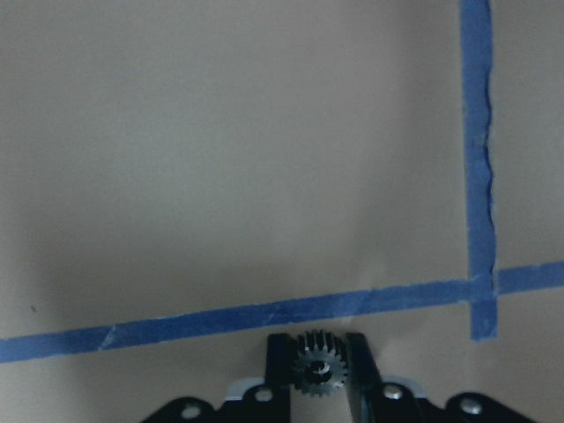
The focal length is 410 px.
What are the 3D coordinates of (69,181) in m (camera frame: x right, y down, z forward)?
(-0.073, -0.011, 0.139)

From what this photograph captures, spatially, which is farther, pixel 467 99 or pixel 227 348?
pixel 227 348

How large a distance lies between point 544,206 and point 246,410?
4.64 inches

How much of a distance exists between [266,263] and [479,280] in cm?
7.7

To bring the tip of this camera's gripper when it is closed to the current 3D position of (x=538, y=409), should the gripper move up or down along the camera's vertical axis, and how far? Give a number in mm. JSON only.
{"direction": "down", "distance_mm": 20}

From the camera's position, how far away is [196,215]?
0.142 meters

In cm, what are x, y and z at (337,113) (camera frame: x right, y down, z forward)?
(1.7, -3.2, 13.3)

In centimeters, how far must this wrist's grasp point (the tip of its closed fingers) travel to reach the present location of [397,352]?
3.1

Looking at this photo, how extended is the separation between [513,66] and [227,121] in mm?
93

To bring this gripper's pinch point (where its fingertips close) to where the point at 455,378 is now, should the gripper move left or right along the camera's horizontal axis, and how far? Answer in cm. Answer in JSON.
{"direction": "right", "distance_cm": 5.3}

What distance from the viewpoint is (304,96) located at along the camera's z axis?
132mm

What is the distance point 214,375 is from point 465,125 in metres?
0.128

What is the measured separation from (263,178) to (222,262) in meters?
0.034

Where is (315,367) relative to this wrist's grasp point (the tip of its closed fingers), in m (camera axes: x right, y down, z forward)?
(-0.002, -0.008, -0.029)

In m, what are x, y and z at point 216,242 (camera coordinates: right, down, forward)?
(-0.024, 0.010, 0.144)

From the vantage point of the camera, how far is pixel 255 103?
13.2 centimetres

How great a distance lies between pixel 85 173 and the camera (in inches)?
5.43

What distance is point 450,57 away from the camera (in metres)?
0.128

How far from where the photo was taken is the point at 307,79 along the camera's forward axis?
0.130m

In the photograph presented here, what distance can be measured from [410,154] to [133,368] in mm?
129

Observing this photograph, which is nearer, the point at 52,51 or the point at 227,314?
the point at 52,51

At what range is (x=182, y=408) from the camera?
0.106m

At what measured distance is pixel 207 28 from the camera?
127 millimetres

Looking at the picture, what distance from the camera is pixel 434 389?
15.8 cm

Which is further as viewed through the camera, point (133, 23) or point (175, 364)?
point (175, 364)
